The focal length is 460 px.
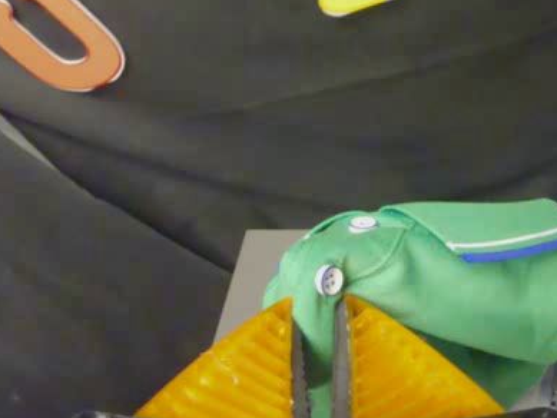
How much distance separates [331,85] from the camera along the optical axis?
71.0 centimetres

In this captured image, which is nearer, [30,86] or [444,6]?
[444,6]

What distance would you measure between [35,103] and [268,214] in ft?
2.171

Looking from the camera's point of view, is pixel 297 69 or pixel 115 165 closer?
pixel 297 69

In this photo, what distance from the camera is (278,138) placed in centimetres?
88.2

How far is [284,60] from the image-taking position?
2.208ft

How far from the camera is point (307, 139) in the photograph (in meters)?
0.874

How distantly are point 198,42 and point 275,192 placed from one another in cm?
52.3

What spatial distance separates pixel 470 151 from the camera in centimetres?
84.5

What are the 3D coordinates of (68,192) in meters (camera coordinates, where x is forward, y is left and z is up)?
(1.064, 0.522, 0.024)

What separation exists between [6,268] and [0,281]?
0.039 m

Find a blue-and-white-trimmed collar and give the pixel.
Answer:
(494, 226)

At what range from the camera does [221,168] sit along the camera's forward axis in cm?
103.0

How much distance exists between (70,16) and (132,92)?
0.712ft

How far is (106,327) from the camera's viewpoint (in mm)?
1088

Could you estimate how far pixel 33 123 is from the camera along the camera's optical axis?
0.966 metres

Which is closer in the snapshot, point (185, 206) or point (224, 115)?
point (224, 115)

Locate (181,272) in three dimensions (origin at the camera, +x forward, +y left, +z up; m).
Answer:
(1.320, 0.283, -0.220)
